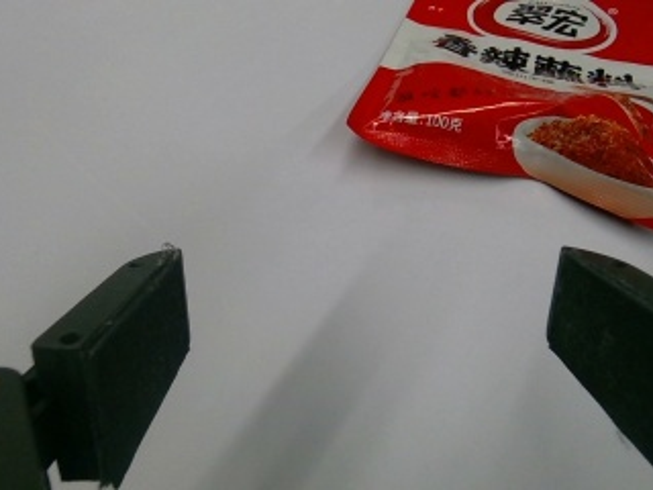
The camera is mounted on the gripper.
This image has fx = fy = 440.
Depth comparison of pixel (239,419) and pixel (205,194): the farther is pixel (205,194).
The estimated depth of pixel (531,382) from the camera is 0.155 meters.
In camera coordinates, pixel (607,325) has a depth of 0.082 meters.
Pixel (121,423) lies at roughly 0.070 meters from the camera.
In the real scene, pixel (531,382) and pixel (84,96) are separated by 0.250 meters, point to point.
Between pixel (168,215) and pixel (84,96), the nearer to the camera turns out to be pixel (168,215).
